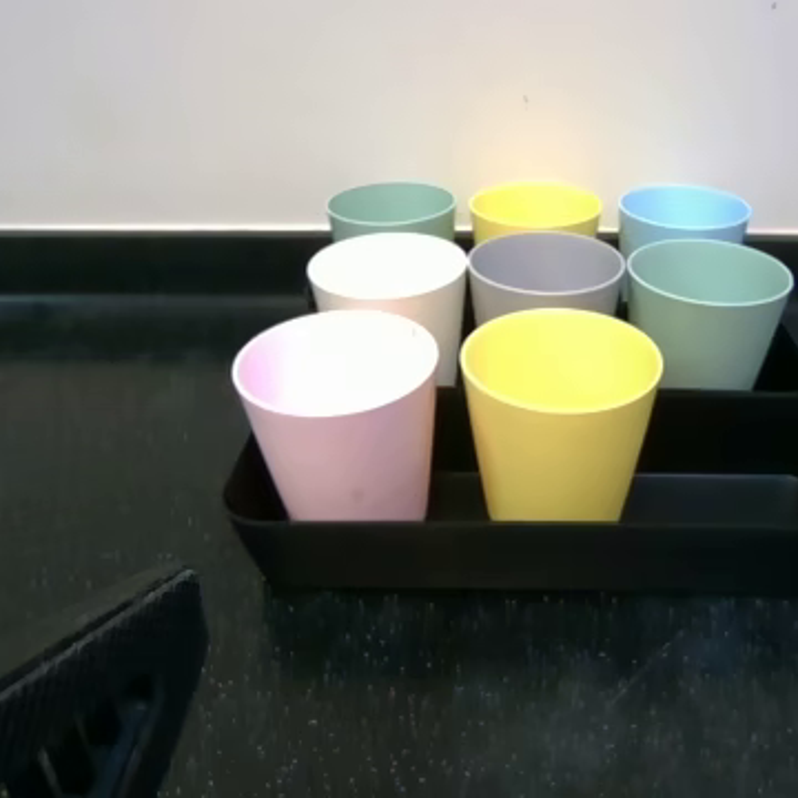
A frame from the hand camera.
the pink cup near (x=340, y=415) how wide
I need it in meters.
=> 0.065 m
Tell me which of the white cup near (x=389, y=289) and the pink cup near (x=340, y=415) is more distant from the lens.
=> the white cup
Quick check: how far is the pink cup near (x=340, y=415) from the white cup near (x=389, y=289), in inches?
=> 4.6 in
